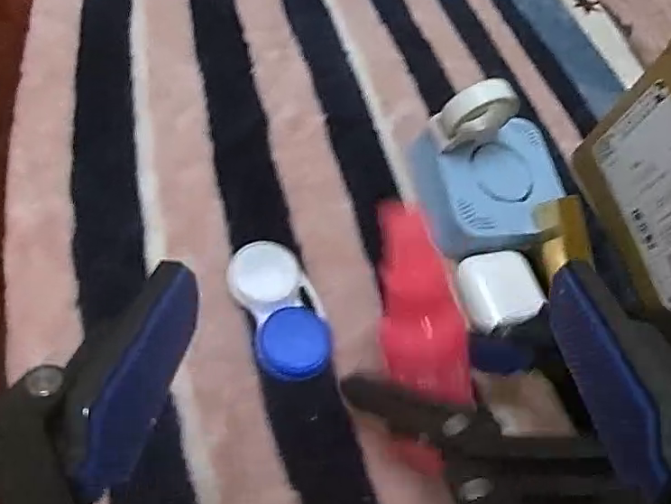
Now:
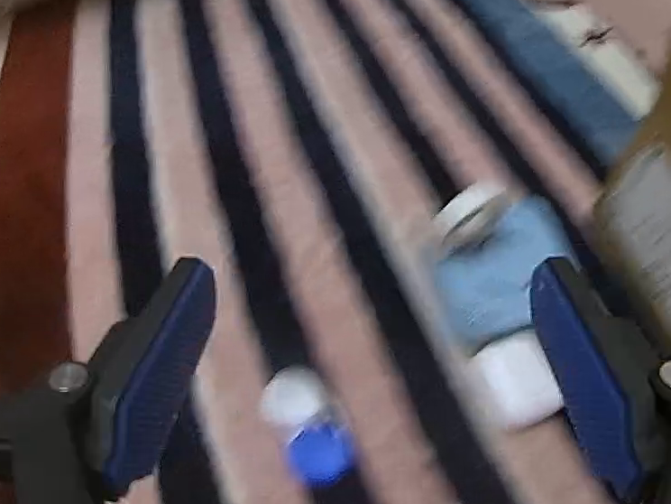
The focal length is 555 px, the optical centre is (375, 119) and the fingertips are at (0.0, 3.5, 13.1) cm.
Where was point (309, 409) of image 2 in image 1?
[280, 289]
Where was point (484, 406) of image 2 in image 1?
[468, 314]
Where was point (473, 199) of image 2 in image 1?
[484, 93]
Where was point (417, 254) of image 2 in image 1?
[402, 150]
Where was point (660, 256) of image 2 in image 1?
[647, 203]
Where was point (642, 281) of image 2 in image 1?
[622, 228]
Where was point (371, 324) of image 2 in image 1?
[351, 210]
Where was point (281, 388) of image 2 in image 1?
[251, 260]
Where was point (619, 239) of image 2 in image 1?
[607, 181]
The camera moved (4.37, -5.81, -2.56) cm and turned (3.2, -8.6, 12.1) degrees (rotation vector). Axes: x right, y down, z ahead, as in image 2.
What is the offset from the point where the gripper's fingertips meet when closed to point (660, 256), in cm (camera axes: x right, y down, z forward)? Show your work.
Same point in image 1: (647, 203)
Lens distortion: large, but it has little effect on this depth
With the camera's turn undone = (647, 203) rotated by (-3.2, 8.6, -12.1) degrees = (778, 170)
Disparity in x = 778 - 660 = 118 px
Pixels from centre = 778 - 375 = 403 px
Depth = (focal length * move right - pixels from centre * move ahead) / disparity = (555 * 4.37 - 403 * (-2.56)) / 118 = (2425.35 - (-1031.68)) / 118 = 3457.03 / 118 = 29.3 cm
Right of the camera: about 17.1 cm
Down from the camera: about 8.2 cm
Offset = (right, down, depth) - fingertips = (17.1, 8.2, 29.3) - (0.0, 3.5, 13.1) = (17.1, 4.7, 16.2) cm
Would closing now pinch that exact spot? no
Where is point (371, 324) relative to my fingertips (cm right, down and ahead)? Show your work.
Same point in image 1: (351, 210)
Lens distortion: too large to triangulate
Estimated depth: about 30.0 cm
Right of the camera: about -0.2 cm
Down from the camera: about 11.7 cm
Offset = (right, down, depth) - fingertips = (-0.2, 11.7, 30.0) - (0.0, 3.5, 13.1) = (-0.2, 8.2, 16.9) cm
Would closing now pinch that exact spot? no
